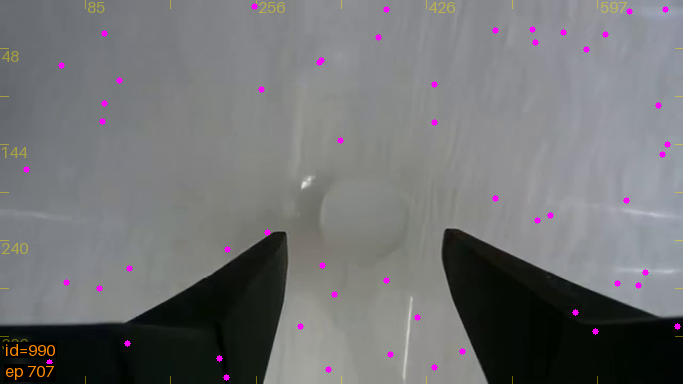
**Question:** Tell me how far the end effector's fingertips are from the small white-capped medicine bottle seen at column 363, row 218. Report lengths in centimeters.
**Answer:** 3.2 cm

